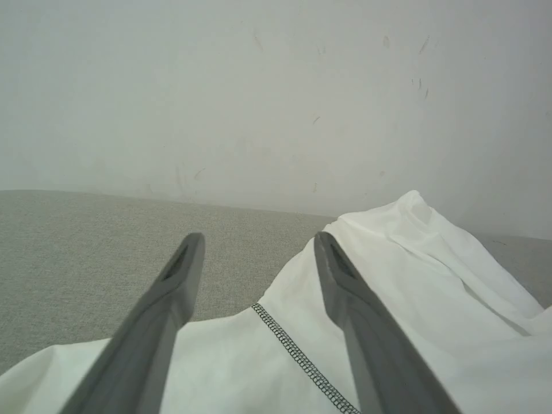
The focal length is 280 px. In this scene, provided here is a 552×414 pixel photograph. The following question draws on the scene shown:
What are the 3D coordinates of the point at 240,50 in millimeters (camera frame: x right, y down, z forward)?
(-57, -245, 433)

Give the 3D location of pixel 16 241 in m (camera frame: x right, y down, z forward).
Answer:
(-0.265, 0.036, 0.273)

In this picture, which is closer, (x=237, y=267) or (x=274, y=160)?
(x=237, y=267)

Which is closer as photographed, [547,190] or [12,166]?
[12,166]

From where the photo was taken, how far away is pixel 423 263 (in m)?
0.341

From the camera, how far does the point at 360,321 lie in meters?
0.070

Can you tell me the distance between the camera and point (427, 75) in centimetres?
47.1

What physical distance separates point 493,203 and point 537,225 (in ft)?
0.537

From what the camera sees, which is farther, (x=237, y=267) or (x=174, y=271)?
(x=237, y=267)

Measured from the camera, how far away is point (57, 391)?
0.160 meters

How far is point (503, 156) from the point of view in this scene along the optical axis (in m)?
0.563

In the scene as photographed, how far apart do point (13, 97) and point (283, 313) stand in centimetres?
55.8

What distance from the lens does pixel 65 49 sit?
0.410 meters

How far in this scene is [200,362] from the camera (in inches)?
7.49

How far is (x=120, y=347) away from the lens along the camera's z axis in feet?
0.199

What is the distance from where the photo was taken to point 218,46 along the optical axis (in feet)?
1.402

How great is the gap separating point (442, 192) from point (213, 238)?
1.664 ft

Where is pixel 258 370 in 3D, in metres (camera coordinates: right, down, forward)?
(-0.012, 0.111, 0.192)

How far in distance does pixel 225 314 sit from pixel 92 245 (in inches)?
6.47

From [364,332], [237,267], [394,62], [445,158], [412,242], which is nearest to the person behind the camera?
[364,332]

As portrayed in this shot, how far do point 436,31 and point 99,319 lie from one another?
0.579m

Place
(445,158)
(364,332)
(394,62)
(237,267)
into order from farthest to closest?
(445,158), (394,62), (237,267), (364,332)

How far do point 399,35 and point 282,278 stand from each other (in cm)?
42.1
